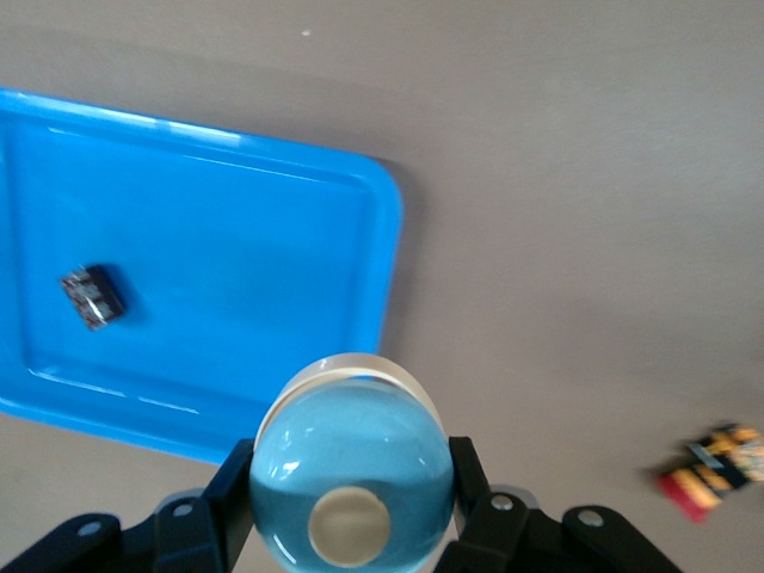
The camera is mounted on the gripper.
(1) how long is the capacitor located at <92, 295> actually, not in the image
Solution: 4 cm.
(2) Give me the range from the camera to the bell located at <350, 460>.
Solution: 12 cm.
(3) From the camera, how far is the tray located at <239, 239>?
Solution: 35 cm.
